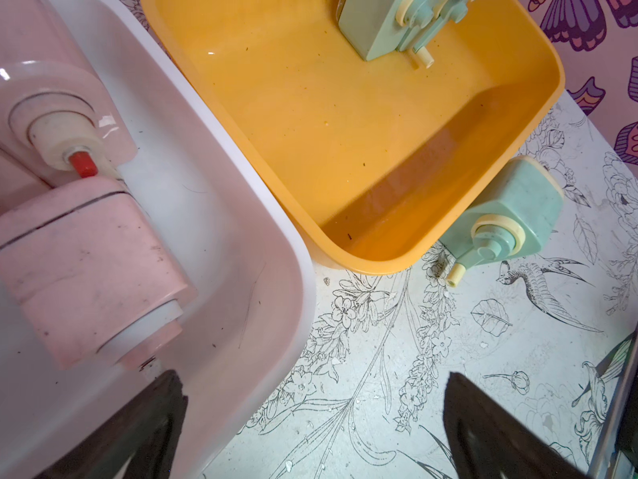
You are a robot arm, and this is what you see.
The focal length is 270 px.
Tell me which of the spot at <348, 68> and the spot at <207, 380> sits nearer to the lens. spot at <207, 380>
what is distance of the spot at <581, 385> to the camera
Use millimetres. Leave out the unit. 281
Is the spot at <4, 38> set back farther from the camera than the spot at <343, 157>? No
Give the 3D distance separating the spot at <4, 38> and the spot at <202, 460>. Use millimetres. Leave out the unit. 187
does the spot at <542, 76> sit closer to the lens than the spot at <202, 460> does No
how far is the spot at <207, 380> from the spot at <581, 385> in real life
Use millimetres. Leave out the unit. 361
